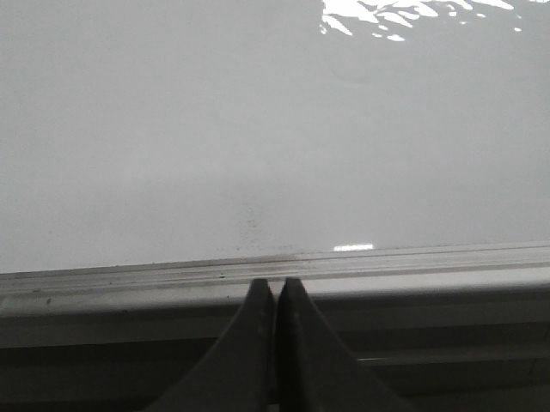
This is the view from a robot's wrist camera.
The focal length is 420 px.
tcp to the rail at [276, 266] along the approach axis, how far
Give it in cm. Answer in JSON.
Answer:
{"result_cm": 7}
